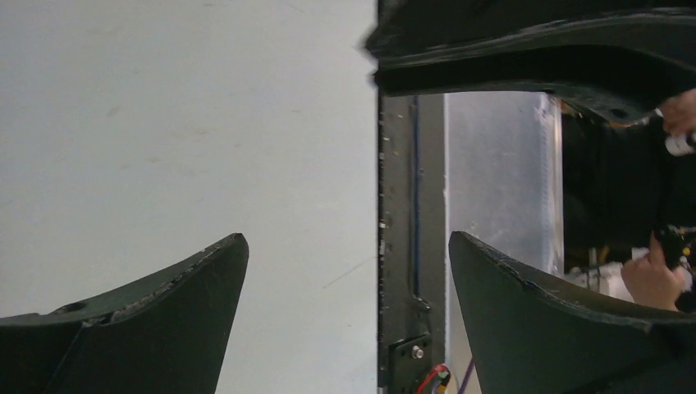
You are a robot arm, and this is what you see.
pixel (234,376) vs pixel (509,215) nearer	Pixel (234,376).
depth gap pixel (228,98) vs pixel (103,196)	0.057 m.
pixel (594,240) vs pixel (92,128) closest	Pixel (92,128).
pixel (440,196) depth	0.457 m.
